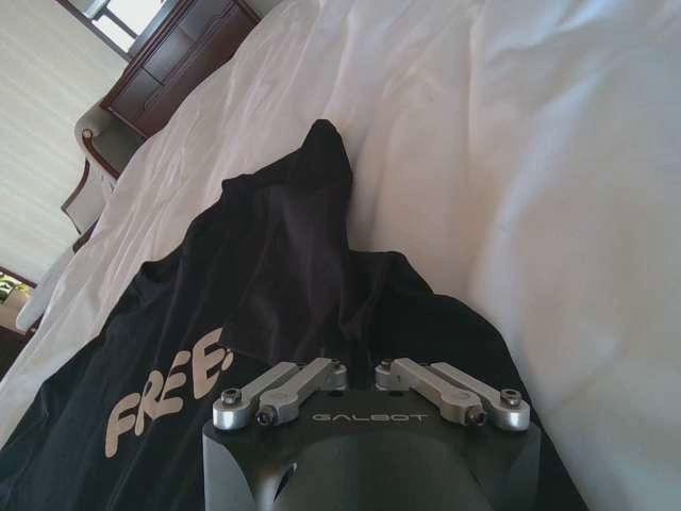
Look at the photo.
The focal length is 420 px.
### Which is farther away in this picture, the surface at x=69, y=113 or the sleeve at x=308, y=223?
the surface at x=69, y=113

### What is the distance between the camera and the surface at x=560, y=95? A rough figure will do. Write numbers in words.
twenty-two centimetres

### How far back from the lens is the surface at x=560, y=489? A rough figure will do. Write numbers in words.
fourteen centimetres

